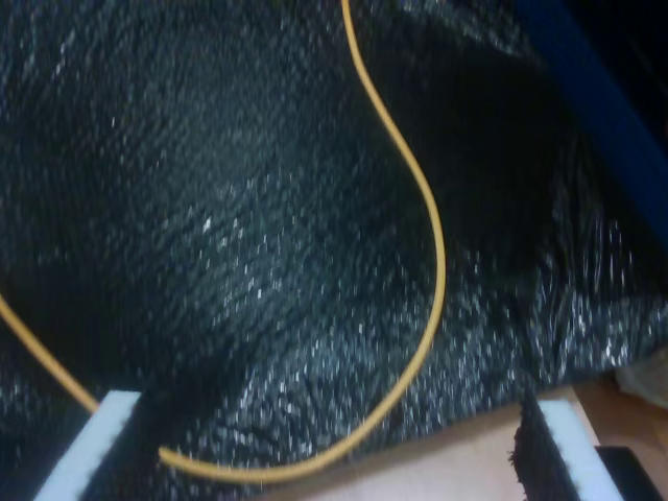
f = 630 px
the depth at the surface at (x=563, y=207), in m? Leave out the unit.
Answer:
0.479
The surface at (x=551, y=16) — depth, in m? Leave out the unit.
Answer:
0.544
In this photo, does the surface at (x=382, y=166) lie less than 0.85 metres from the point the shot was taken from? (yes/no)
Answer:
yes
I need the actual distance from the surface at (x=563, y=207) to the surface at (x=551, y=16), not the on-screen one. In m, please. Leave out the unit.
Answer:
0.179
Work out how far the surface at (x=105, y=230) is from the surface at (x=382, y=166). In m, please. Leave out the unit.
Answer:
0.212
